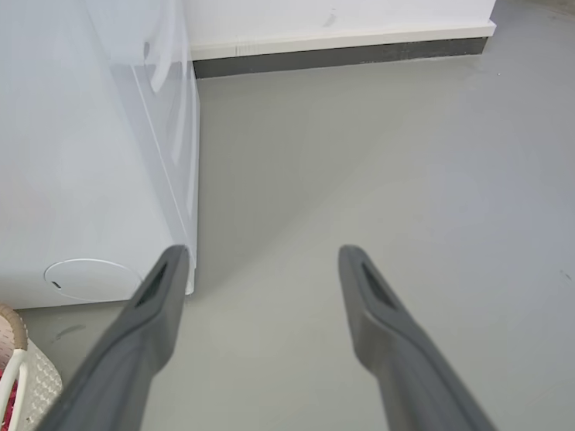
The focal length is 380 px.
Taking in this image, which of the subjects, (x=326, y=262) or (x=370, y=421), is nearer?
(x=370, y=421)

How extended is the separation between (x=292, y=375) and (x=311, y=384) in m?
0.027

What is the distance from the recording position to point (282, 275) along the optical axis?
22.72 inches

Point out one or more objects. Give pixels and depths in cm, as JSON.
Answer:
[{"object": "white washing machine", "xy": [58, 153], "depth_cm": 30.2}, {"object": "dark skirting strip", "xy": [345, 53], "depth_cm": 91.2}]

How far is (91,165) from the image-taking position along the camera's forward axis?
31.6 centimetres

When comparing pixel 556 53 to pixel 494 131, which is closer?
pixel 494 131

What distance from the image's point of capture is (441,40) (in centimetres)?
91.2

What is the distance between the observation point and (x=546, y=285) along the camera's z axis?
0.568 meters

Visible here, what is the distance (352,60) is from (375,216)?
0.458m

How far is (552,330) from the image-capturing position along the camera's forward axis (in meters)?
0.524

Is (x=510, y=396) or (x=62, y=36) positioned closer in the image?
(x=62, y=36)

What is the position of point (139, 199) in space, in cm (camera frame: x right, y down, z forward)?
(-14.2, -1.6, 35.8)

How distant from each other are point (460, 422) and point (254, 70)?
948 millimetres

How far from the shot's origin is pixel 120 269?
1.470 feet

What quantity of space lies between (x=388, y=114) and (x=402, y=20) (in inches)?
8.84

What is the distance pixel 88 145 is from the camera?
0.985 ft

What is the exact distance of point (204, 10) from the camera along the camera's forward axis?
0.807 m

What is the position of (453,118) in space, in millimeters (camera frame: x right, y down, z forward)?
(334, -198, 809)
